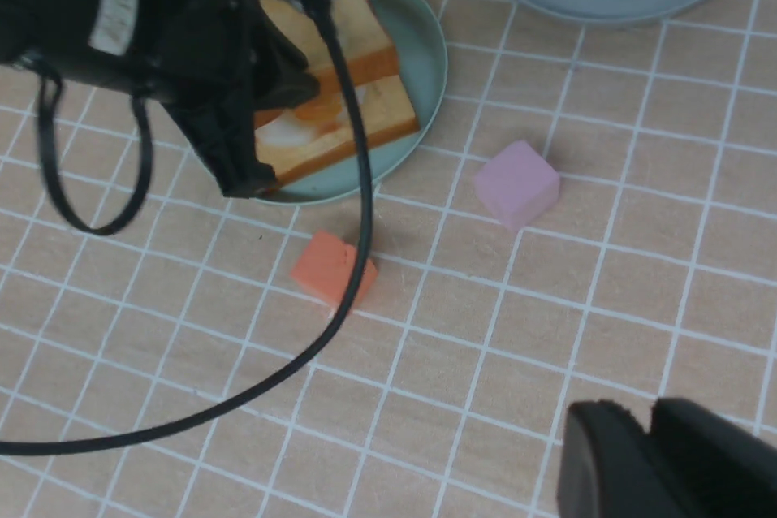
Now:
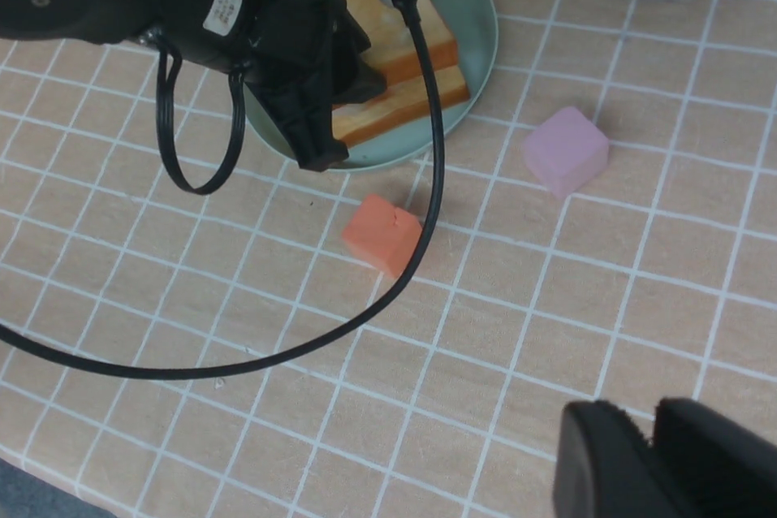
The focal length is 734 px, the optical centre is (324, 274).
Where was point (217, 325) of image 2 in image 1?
[163, 366]
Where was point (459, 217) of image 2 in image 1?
[412, 252]
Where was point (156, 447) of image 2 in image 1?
[100, 497]
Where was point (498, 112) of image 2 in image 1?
[449, 143]
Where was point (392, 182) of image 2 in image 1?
[343, 215]
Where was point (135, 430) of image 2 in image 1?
[78, 479]
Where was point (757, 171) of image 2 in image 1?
[707, 204]
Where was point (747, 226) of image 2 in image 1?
[699, 260]
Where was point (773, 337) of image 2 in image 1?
[726, 374]
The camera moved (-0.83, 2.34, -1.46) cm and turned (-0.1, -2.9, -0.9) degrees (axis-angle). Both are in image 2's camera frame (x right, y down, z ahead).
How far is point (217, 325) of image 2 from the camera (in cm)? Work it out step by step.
Match in image 1: (163, 366)
Lens distortion: small
Corrected for the turn = (163, 366) rotated by (0.1, 2.9, 0.9) degrees = (200, 362)
Shift in y = 362 - 325 = 37 px
Pixels from centre = 362 - 274 = 88 px
Depth = (focal length × move down - pixels from centre × move ahead) / shift = (734 × 2.34 - 88 × (-1.46)) / 37 = (1717.56 - (-128.48)) / 37 = 1846.04 / 37 = 49.9 cm
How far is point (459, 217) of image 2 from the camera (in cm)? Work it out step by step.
Match in image 1: (412, 252)
Lens distortion: small
Corrected for the turn = (412, 252) rotated by (0.1, 2.9, 0.9) degrees = (450, 252)
Shift in y = 252 - 217 = 35 px
Pixels from centre = 252 - 274 = -22 px
Depth = (focal length × move down - pixels from centre × move ahead) / shift = (734 × 2.34 - (-22) × (-1.46)) / 35 = (1717.56 - 32.12) / 35 = 1685.44 / 35 = 48.2 cm
